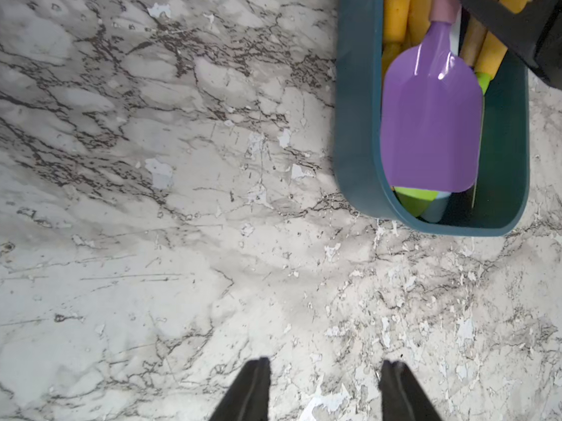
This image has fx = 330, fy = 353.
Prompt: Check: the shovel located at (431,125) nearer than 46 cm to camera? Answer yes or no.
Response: Yes.

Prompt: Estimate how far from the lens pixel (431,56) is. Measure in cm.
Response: Roughly 18.9 cm.

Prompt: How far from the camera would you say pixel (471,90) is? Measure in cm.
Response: Roughly 19.3 cm.

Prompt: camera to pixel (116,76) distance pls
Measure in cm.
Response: Roughly 19.2 cm.

